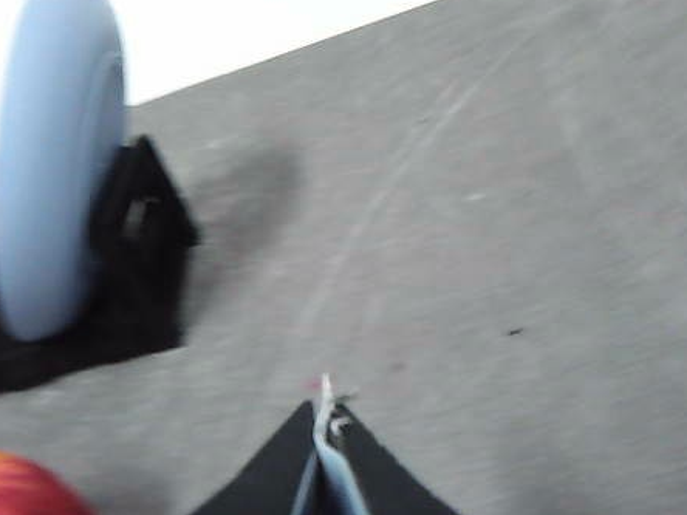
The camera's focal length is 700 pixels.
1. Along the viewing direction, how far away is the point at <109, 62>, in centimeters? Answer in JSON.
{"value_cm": 34.1}
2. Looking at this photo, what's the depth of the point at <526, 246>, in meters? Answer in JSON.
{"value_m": 0.351}
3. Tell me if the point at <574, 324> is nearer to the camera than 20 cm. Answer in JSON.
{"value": false}
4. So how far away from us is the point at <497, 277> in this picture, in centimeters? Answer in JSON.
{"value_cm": 33.8}
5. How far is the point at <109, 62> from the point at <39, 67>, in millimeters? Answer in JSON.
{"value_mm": 59}
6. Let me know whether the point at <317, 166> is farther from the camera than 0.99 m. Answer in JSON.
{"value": false}
